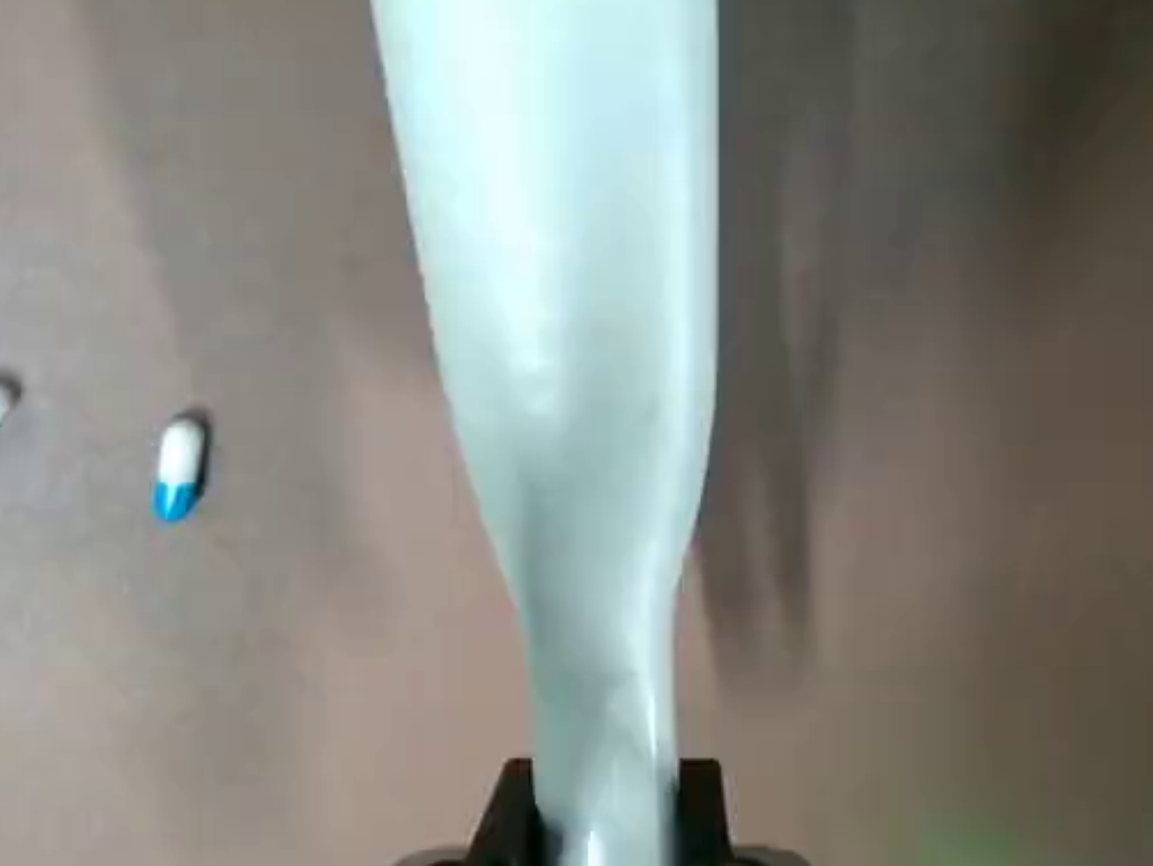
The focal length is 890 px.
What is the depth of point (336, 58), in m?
0.15
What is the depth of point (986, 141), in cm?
18.9
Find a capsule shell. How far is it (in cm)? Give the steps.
Location: (182, 446)
Endpoints: (173, 519), (186, 416)
Apparent span = √((186 - 173)² + (519 - 416)²) = 104 px
Actual span ≈ 2.2 cm
Depth = focal length · actual span / apparent span = 890 · 2.2 / 104 = 18.8 cm
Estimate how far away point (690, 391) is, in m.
0.11
